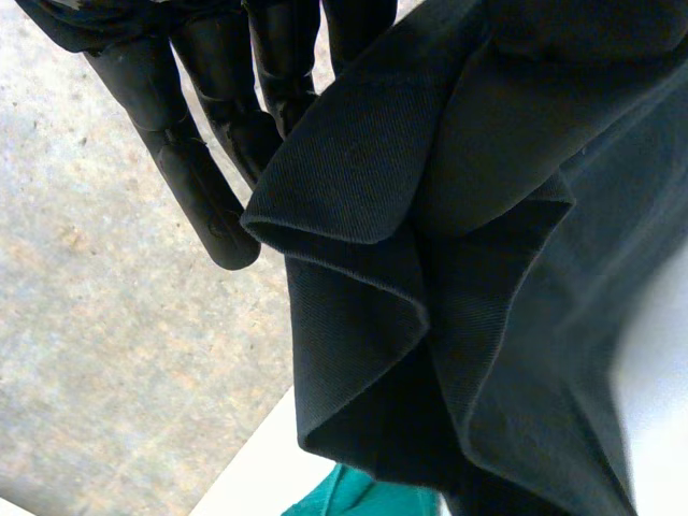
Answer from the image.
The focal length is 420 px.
Comparing point (x=198, y=362) and the green cloth located at (x=366, y=500), the more distant object is point (x=198, y=362).
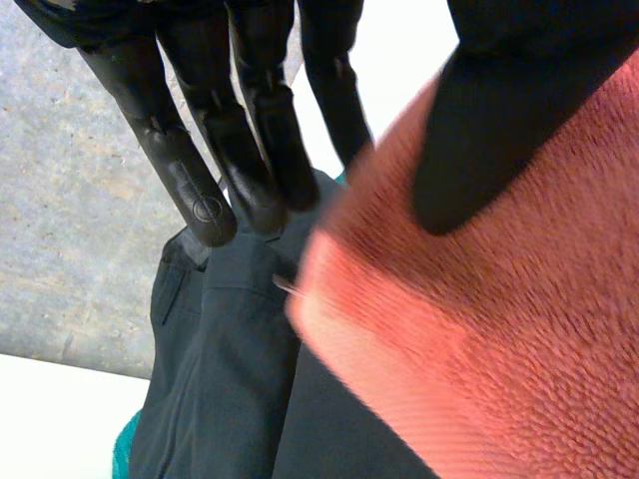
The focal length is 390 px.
Comparing point (x=175, y=409) and point (x=68, y=335), the more distant object is point (x=68, y=335).
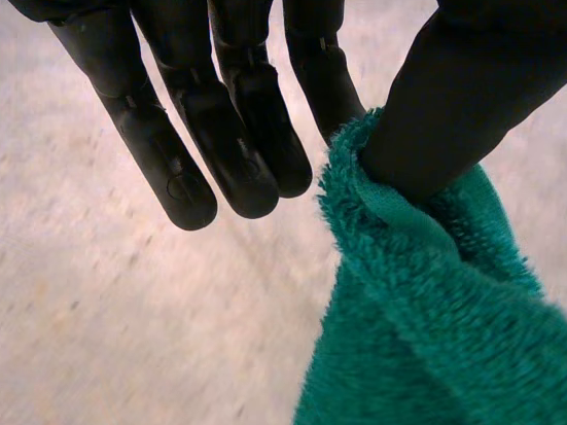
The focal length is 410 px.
Comparing point (x=533, y=165) and point (x=232, y=313), the more distant object is point (x=533, y=165).
